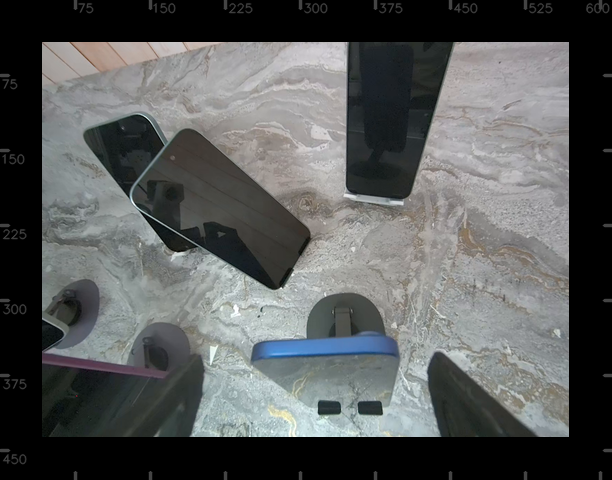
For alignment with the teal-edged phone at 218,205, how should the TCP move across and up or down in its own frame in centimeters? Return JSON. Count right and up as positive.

{"right_cm": -7.9, "up_cm": 1.8}

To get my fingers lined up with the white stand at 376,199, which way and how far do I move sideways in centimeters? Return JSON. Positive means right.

{"right_cm": 7.4}

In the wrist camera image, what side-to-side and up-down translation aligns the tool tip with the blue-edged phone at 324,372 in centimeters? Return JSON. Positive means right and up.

{"right_cm": 0.7, "up_cm": -3.2}

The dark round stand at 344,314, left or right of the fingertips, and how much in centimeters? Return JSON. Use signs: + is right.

{"right_cm": 3.3}

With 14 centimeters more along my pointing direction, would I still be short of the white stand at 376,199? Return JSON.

{"estimate": true}

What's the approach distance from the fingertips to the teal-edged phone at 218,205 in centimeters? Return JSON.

{"estimate_cm": 12.5}

